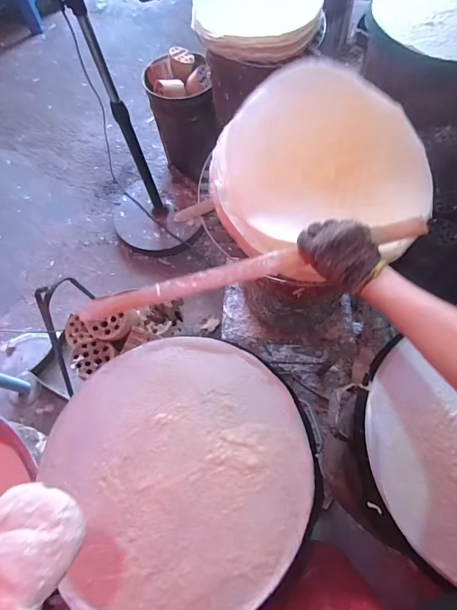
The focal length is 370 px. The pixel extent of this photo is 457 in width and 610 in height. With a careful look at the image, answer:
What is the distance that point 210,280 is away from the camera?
0.569 metres

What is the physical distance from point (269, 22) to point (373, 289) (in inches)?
39.13

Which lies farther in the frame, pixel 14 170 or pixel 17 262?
pixel 14 170

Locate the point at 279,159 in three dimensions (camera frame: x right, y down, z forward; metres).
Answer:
(0.092, -0.256, 0.637)

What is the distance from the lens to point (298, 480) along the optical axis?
505 millimetres

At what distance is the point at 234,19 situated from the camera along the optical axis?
1.070 metres

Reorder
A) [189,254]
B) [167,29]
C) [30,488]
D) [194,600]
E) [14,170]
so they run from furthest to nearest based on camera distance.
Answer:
1. [167,29]
2. [14,170]
3. [189,254]
4. [194,600]
5. [30,488]

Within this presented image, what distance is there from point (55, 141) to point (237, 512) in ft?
6.720

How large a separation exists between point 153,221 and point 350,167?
3.662 ft

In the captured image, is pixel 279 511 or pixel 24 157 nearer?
pixel 279 511

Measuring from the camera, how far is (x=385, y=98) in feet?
1.994

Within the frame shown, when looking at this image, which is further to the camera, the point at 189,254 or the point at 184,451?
the point at 189,254

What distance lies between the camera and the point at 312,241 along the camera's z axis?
0.500 m

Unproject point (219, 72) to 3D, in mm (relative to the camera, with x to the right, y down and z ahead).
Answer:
(-27, -740, 1154)

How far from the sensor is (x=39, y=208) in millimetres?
1785

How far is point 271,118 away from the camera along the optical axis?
0.637m

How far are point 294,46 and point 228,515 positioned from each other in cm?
118.8

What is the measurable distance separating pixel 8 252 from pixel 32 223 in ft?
0.560

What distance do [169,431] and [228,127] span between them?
1.701 feet

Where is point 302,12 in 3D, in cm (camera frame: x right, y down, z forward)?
(21.7, -85.3, 103.6)

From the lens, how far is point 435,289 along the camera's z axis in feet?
3.756

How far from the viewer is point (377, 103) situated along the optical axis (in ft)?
1.974

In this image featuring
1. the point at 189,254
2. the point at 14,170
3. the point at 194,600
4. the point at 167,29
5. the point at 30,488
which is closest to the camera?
the point at 30,488
